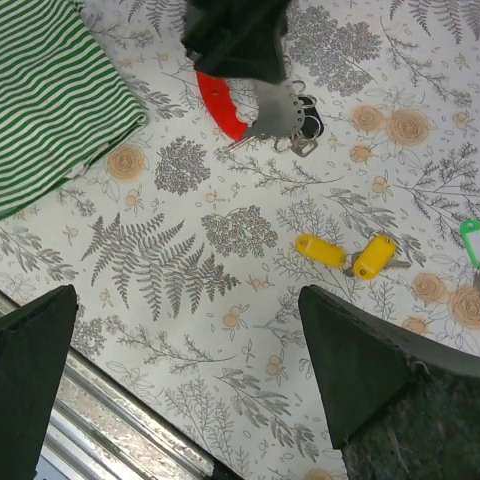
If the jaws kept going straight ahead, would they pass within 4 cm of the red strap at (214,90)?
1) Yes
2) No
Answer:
2
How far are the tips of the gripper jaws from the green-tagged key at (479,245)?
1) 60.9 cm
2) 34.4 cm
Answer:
2
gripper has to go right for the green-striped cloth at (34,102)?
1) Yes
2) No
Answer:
2
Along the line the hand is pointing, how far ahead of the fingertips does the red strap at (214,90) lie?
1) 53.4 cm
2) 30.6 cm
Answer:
2
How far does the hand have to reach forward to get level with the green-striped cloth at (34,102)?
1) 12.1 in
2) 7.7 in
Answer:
1
